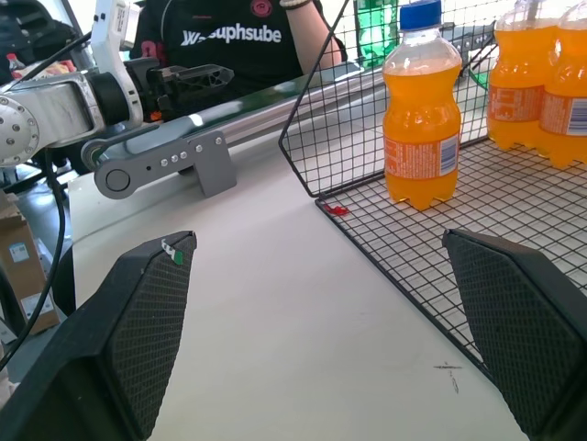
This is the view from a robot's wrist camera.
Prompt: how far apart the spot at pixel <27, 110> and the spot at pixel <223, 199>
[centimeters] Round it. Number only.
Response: 19

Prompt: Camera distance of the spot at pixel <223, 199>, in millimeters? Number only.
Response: 409

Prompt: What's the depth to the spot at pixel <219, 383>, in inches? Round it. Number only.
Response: 8

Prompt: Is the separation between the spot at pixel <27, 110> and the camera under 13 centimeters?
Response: Nope.

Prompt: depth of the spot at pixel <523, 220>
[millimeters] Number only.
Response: 284

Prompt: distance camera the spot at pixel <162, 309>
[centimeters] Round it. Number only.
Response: 8

